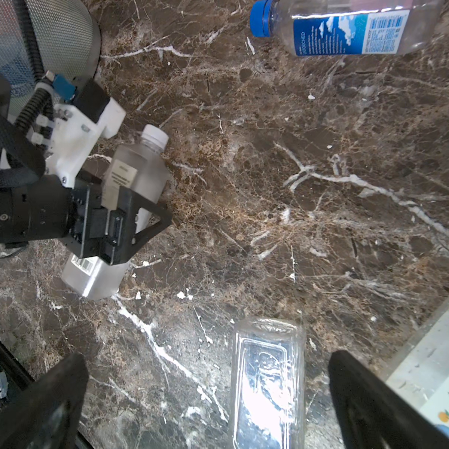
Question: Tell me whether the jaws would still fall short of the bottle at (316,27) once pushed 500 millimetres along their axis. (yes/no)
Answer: No.

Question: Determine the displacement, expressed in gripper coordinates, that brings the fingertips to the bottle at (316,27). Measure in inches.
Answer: It's 4.1 inches to the right, 5.3 inches up and 8.6 inches forward in the gripper's frame.

